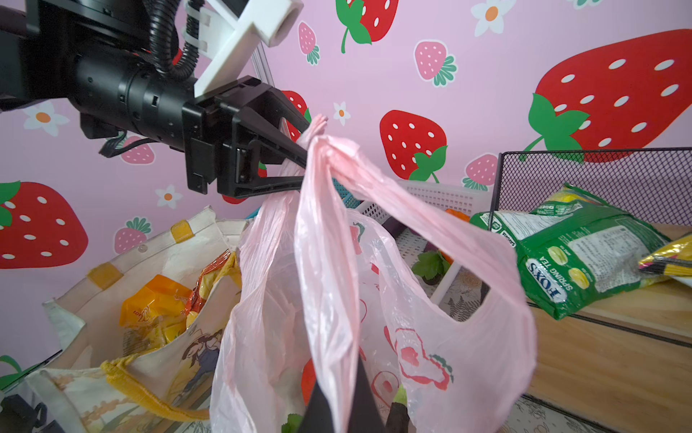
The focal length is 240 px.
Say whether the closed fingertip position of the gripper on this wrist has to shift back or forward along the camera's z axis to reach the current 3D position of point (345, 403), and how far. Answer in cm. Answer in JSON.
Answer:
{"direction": "back", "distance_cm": 3.2}

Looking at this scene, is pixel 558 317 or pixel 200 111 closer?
pixel 200 111

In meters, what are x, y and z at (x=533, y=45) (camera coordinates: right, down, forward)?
(0.308, -0.248, 0.387)

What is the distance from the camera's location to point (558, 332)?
0.353m

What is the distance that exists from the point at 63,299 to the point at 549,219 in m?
0.628

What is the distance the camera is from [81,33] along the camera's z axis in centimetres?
17.1

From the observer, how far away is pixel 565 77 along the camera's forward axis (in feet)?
1.252

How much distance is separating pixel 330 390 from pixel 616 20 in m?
0.538

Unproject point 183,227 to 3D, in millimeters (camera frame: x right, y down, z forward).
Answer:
(-313, 31, 477)

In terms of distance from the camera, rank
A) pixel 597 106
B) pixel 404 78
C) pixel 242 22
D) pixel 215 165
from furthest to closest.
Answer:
pixel 404 78 > pixel 597 106 > pixel 215 165 > pixel 242 22

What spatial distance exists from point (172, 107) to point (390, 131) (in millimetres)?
534

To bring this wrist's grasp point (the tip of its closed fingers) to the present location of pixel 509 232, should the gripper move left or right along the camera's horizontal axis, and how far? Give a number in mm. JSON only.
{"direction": "right", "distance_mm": 190}

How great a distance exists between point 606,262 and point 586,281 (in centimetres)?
2.7

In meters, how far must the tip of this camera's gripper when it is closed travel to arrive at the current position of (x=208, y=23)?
0.190

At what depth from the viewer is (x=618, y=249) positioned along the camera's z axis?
0.222 metres

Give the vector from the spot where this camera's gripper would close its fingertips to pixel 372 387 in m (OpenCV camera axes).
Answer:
(0.032, 0.117, 0.150)

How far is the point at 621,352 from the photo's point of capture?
31.6 cm

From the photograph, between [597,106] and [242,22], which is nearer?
[242,22]

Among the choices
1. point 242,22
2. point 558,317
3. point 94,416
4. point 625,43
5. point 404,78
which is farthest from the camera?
point 404,78

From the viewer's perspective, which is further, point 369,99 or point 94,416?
point 369,99

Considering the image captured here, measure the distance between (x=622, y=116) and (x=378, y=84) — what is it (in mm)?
431

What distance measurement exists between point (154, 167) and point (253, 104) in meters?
0.618

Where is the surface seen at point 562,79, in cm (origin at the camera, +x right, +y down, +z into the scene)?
(35.1, -19.5, 38.5)

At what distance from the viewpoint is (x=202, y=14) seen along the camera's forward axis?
15.0cm

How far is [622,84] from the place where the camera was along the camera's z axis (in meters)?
0.348

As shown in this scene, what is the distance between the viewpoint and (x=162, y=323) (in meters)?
0.382

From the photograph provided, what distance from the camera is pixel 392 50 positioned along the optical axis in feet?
1.744
